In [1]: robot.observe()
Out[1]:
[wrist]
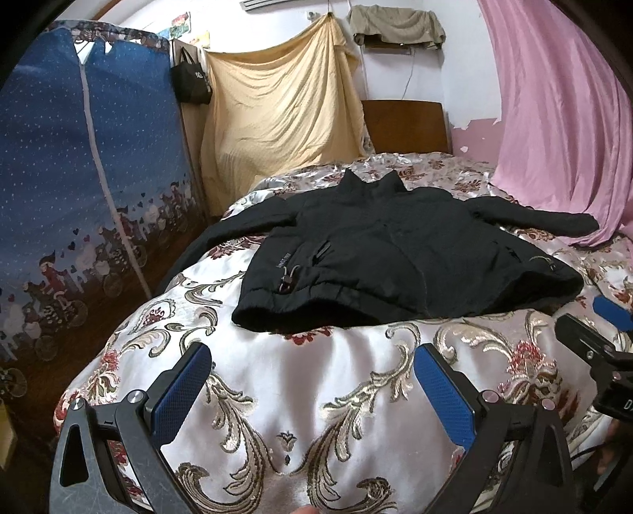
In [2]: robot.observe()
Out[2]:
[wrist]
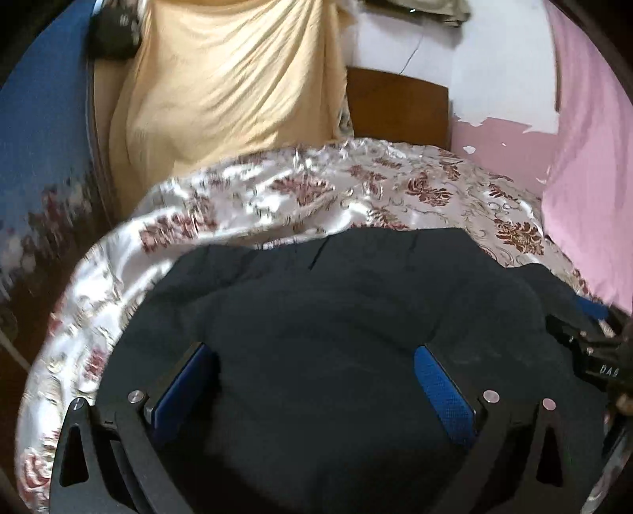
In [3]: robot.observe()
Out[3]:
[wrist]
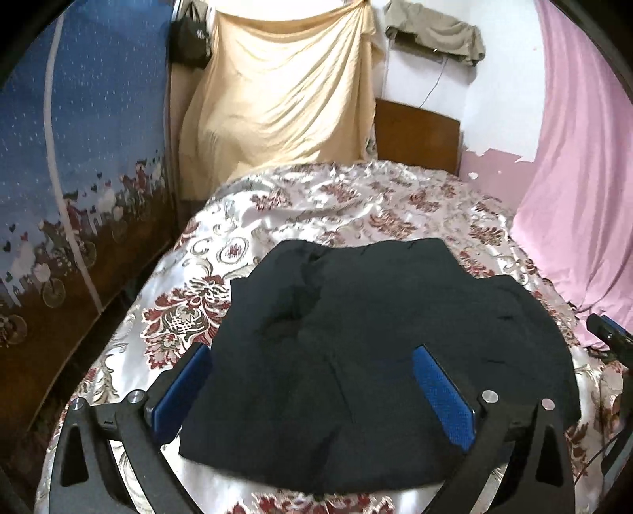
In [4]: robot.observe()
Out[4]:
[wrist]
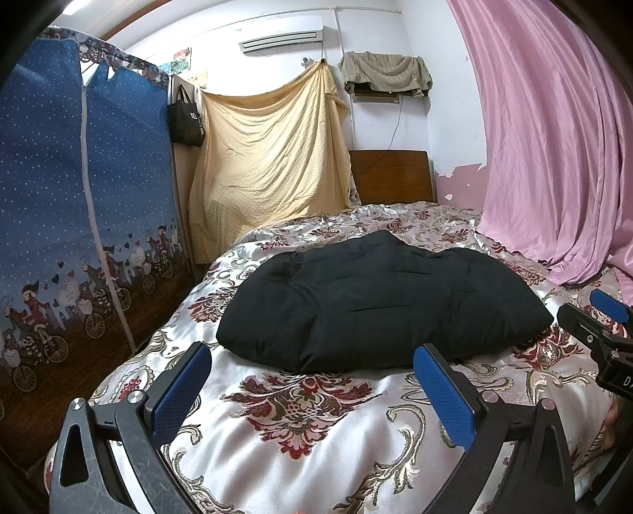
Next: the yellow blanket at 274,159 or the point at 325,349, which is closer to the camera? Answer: the point at 325,349
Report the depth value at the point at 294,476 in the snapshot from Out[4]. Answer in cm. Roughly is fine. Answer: 12 centimeters
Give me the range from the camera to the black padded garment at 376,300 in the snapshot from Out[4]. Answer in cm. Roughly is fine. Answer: 32 centimeters
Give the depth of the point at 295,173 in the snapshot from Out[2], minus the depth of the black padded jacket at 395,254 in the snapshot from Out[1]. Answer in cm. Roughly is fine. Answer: 27 centimeters
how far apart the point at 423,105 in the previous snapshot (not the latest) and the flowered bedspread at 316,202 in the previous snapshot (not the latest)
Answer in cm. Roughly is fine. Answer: 148 centimeters
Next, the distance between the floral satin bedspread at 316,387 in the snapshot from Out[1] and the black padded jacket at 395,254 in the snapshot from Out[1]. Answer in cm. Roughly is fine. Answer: 22 centimeters
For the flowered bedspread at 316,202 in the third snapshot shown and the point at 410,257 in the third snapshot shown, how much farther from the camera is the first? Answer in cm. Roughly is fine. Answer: 41 centimeters
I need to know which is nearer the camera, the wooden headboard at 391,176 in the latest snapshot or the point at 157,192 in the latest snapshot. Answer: the point at 157,192 in the latest snapshot
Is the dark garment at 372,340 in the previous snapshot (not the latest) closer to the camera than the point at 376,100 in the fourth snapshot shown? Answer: yes
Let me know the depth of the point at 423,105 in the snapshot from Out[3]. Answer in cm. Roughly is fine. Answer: 135 centimeters
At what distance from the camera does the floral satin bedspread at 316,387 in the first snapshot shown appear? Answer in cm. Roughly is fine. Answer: 14 centimeters
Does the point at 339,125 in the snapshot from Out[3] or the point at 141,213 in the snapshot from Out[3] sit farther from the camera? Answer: the point at 339,125 in the snapshot from Out[3]
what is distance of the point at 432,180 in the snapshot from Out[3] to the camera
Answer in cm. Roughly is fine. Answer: 124 centimeters
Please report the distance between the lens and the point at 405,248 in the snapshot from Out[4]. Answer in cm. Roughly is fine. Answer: 42 centimeters
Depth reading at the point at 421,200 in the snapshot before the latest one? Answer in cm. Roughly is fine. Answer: 87 centimeters
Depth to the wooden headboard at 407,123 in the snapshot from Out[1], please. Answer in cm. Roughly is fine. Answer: 157 centimeters
